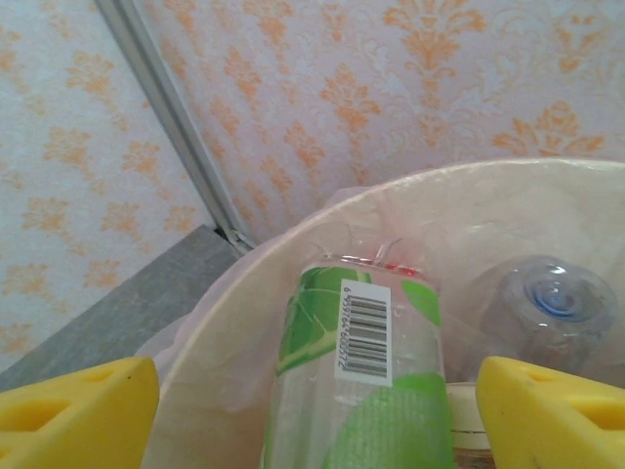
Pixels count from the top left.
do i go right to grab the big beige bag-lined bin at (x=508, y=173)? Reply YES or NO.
YES
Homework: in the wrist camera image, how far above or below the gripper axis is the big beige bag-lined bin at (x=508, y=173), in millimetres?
up 19 mm
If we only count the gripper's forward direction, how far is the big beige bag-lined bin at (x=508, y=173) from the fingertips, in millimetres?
roughly 103 mm
